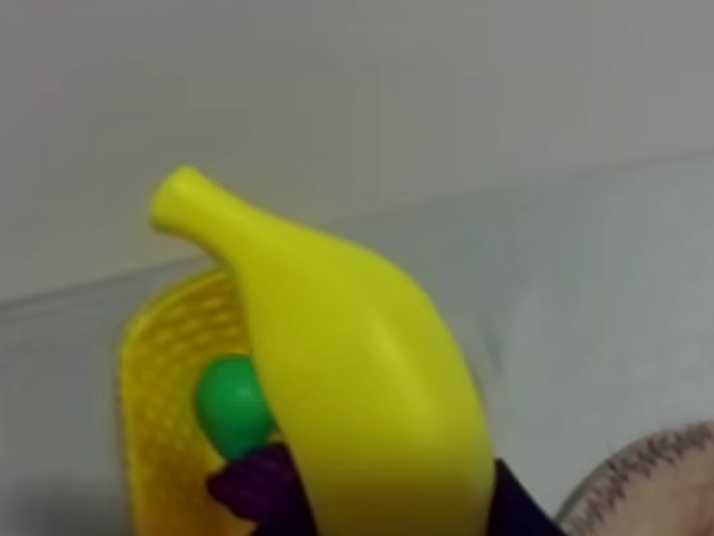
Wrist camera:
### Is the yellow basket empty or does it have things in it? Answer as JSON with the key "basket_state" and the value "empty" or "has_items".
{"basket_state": "has_items"}

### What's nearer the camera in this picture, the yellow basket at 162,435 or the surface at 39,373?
The yellow basket at 162,435

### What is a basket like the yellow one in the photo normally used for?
It is normally used for holding or carrying things.

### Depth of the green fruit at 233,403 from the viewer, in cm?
50.0 cm

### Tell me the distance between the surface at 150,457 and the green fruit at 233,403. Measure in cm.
8.3 cm

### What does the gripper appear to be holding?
The gripper appears to be holding a yellow banana that looks like a toy.

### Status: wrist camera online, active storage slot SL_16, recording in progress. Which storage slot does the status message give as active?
The active storage slot is SL_16.

